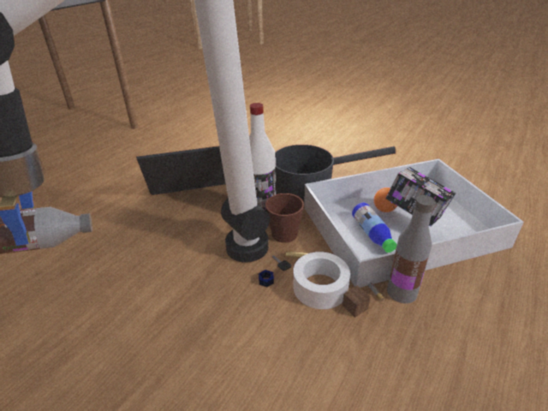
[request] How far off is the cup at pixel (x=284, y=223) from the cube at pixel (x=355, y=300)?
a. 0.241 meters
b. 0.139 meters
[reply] a.
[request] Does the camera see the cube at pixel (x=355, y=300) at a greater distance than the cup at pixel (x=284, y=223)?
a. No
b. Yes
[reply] a.
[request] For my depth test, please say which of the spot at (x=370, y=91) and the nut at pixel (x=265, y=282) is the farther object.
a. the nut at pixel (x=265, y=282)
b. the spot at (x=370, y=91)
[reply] b.
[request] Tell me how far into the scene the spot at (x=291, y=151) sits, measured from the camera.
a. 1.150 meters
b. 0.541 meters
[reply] a.
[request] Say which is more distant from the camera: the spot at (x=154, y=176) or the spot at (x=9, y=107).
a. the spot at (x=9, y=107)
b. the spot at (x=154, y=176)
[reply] b.
